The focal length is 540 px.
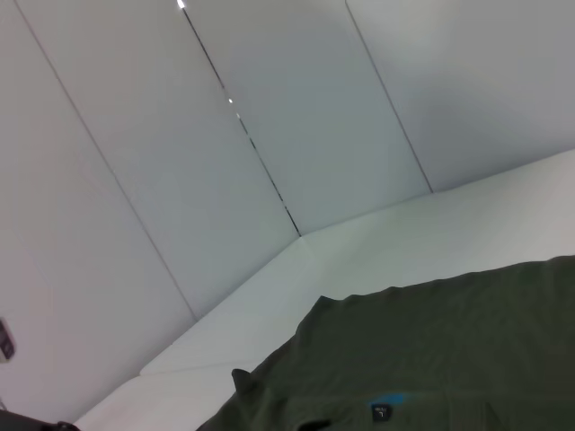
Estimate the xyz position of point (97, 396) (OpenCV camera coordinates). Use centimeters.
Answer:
(-35.1, 32.2, 99.1)

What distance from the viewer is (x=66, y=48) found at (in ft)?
3.608

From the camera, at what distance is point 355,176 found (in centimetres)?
127.3

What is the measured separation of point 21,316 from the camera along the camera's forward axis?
933mm

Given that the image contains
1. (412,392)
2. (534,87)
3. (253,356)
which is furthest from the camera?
(534,87)

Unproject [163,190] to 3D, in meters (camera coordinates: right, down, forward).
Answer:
(-0.282, -0.060, 1.198)

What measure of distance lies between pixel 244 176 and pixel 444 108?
52.1 cm

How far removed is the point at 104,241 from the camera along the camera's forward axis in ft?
3.527

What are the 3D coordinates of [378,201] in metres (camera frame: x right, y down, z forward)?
(0.202, -0.038, 1.270)

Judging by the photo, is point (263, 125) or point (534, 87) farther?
point (263, 125)

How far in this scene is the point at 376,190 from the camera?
125.9 centimetres

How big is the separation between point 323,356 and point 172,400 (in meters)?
0.270

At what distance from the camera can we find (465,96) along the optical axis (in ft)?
3.428

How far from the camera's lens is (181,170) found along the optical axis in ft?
4.066

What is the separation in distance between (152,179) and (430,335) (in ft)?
2.555

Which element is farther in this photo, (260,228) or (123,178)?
(260,228)

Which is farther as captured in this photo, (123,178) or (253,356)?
(123,178)

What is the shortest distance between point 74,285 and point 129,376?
204mm

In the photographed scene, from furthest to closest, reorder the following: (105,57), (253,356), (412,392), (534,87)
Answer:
1. (105,57)
2. (534,87)
3. (253,356)
4. (412,392)

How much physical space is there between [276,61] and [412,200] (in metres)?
0.442

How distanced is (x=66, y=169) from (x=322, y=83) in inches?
22.03

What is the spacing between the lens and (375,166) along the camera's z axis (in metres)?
1.231

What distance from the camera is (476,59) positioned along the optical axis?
1002 millimetres
